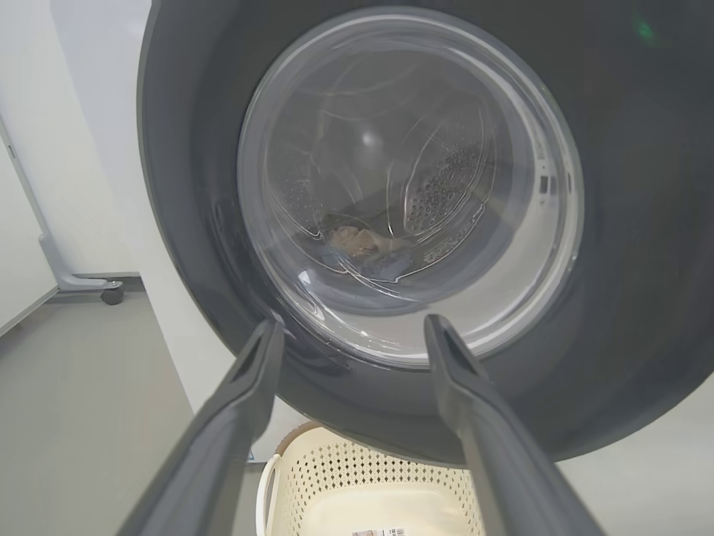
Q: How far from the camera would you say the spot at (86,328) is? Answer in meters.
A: It's about 0.984 m away.
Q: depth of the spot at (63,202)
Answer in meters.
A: Its depth is about 0.994 m.
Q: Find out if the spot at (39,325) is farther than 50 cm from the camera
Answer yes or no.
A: Yes
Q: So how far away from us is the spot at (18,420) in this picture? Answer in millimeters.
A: I'd estimate 689 mm.
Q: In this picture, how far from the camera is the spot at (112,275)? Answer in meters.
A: About 1.107 m.
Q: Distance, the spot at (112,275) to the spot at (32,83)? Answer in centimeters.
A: The distance is about 54.4 cm.
